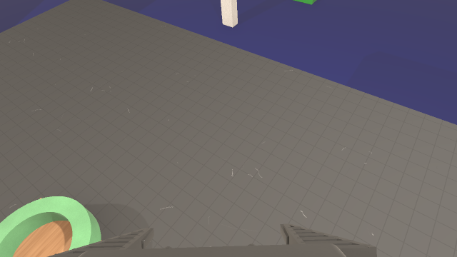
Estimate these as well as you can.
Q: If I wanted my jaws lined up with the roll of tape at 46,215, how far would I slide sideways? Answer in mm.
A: 195 mm left, approximately.
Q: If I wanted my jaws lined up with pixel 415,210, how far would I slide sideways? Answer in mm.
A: 209 mm right, approximately.
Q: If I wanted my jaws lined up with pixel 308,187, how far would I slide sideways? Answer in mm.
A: 99 mm right, approximately.
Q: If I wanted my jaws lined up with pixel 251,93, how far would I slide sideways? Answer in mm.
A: 42 mm right, approximately.
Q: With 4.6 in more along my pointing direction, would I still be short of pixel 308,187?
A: yes
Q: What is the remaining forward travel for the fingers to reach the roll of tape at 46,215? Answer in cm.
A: 13.9 cm from the fingertips.
